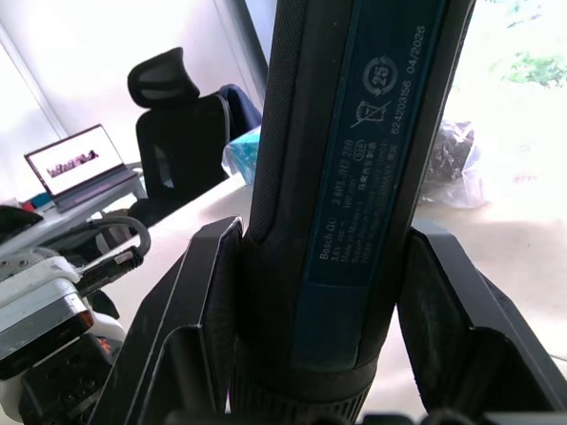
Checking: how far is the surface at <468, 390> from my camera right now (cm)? I'd say 6.2 cm.
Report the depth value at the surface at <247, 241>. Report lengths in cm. The surface at <247, 241> sits about 7.9 cm away.
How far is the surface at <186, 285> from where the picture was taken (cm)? The surface at <186, 285> sits about 6.5 cm away.
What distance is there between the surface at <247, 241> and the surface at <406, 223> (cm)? Estimated: 3.2 cm.
